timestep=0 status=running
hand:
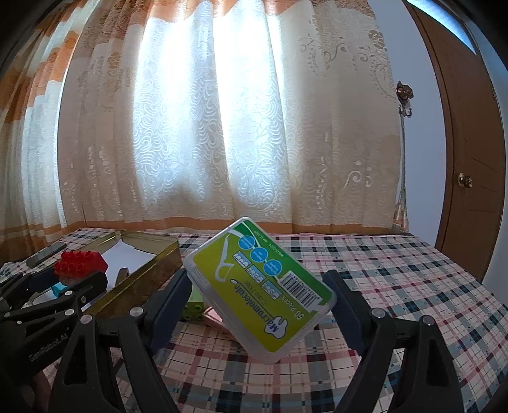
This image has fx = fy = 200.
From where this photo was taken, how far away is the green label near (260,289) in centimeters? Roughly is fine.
9 centimeters
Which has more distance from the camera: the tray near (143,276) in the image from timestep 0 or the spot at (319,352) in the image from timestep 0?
the tray near (143,276) in the image from timestep 0
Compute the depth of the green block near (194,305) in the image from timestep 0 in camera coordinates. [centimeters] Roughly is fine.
21 centimeters
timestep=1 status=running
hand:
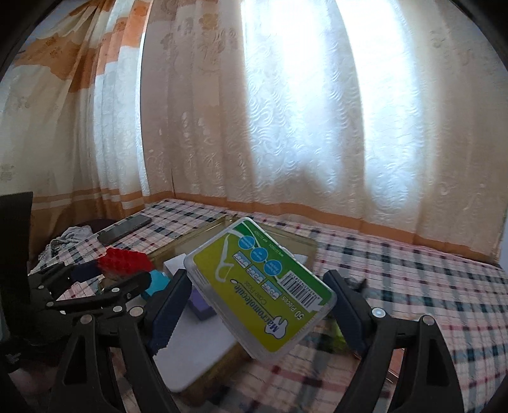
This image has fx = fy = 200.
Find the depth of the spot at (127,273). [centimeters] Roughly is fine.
15 centimeters
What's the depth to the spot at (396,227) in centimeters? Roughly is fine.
37 centimeters
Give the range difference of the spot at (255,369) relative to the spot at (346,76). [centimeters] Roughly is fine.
-11 centimeters
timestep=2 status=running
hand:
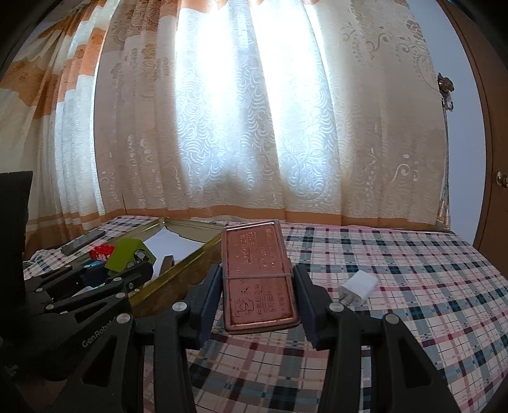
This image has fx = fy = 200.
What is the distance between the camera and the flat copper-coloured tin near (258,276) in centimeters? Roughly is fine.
11 centimeters
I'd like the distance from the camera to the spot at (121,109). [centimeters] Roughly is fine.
48 centimeters
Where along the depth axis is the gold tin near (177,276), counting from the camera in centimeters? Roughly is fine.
23 centimeters
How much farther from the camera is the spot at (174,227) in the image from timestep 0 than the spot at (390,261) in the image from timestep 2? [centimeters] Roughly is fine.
24 centimeters
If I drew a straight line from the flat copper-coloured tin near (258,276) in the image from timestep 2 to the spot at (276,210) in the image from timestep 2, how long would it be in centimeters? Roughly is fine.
40 centimeters
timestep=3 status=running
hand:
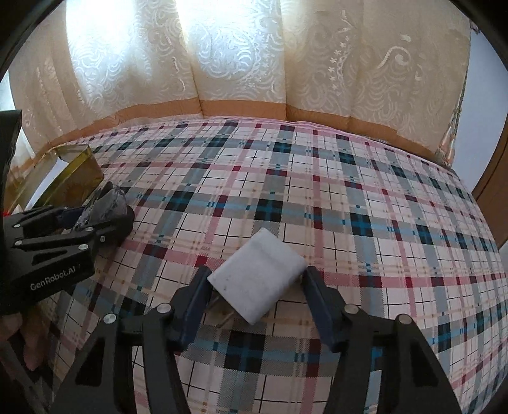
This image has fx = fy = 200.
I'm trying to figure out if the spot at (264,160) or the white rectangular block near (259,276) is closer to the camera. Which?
the white rectangular block near (259,276)
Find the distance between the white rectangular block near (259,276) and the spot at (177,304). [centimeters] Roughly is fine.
5 centimeters
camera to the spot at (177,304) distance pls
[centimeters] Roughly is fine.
8 centimeters
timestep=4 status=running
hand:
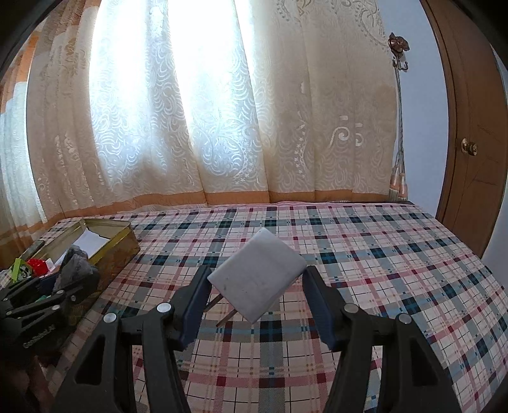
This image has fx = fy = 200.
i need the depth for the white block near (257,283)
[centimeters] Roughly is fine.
10 centimeters
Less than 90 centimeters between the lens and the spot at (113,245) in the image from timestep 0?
yes
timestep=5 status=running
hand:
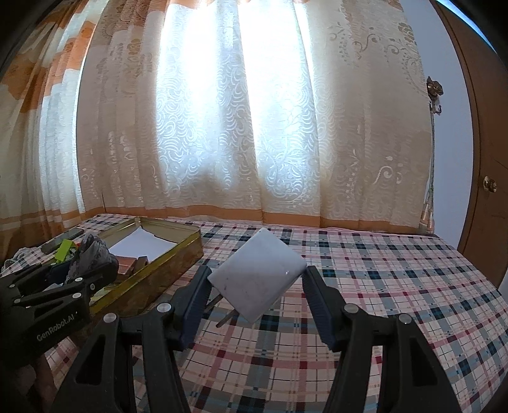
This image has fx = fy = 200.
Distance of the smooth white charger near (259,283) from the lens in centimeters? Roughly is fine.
10 centimeters
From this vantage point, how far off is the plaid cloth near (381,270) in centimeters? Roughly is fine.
28 centimeters
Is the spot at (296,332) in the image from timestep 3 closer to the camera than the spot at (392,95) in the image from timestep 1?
yes
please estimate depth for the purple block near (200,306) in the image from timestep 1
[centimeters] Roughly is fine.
21 centimeters
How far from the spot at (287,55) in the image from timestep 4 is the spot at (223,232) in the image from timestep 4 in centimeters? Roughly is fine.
36 centimeters
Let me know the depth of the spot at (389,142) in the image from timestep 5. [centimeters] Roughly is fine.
35 centimeters
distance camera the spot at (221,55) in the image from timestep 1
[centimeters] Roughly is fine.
35 centimeters
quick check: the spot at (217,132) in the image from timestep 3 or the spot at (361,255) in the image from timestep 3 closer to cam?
the spot at (361,255) in the image from timestep 3
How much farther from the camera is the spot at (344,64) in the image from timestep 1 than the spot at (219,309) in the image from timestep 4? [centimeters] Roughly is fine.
7 centimeters
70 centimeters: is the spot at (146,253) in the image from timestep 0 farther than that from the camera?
no
